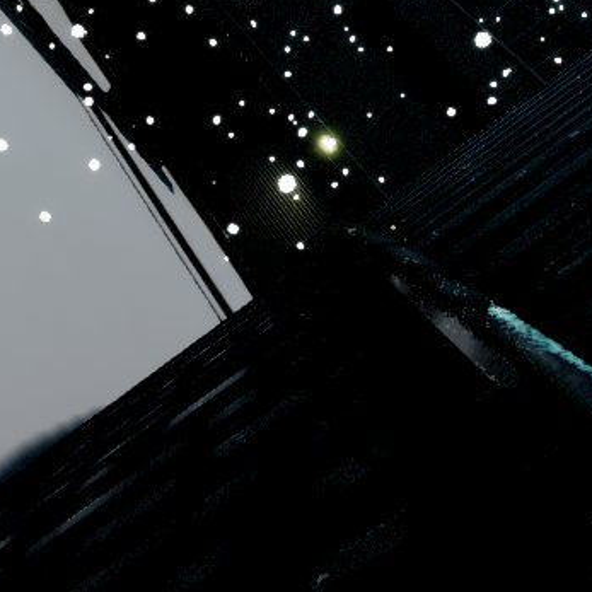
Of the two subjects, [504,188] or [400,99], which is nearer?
[504,188]

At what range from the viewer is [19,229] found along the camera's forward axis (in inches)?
236

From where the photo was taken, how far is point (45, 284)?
5804 millimetres

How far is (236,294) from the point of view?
13.8 metres

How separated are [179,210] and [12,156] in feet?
23.6

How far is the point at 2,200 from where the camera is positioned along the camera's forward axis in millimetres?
6014

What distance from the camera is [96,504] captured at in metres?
1.75

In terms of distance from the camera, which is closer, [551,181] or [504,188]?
[551,181]

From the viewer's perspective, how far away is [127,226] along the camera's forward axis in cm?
996

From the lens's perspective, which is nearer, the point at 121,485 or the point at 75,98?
the point at 121,485

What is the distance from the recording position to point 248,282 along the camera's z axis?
18.7 m

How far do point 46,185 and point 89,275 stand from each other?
1.76 meters

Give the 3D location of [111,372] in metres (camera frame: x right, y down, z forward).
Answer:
(-2.09, 0.84, 6.04)

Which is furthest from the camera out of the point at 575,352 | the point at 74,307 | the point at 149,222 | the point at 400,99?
the point at 400,99

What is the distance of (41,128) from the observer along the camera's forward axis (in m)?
8.91

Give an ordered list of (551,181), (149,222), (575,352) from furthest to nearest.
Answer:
(149,222) > (551,181) > (575,352)

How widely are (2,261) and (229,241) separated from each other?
45.3ft

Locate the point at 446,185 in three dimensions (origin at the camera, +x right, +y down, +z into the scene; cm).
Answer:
(62, -49, 242)

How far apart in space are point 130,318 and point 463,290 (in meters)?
6.66

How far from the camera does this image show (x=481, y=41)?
22.0ft

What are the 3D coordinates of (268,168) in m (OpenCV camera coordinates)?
(-1.07, -4.68, 19.35)

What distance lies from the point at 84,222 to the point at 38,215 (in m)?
1.37

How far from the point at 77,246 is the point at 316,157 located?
1311 centimetres
